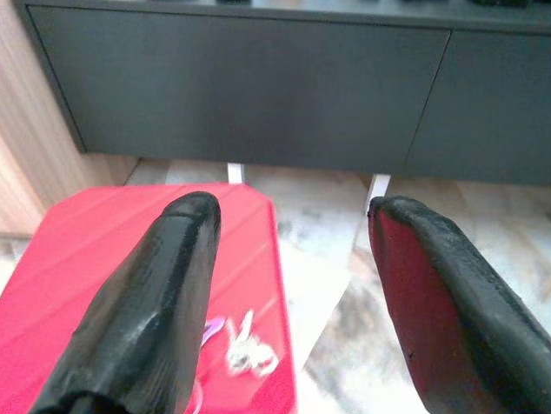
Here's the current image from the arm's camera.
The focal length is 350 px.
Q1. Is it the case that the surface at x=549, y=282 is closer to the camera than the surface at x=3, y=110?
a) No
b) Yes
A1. a

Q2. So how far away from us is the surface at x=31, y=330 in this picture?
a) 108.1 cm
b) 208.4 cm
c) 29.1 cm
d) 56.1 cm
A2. c

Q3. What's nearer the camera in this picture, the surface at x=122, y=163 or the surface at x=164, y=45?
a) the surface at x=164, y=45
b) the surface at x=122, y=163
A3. a

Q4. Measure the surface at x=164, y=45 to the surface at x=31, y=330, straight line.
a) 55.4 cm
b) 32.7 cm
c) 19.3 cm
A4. a

